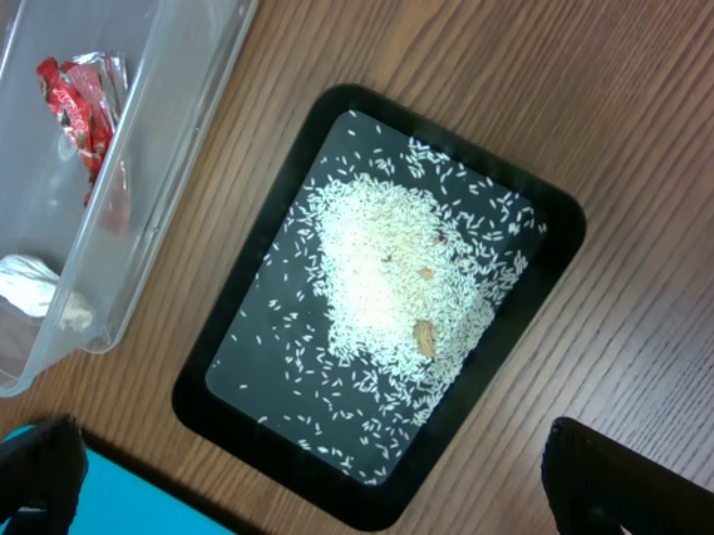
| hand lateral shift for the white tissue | left: 227 millimetres |
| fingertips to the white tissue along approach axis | 264 millimetres |
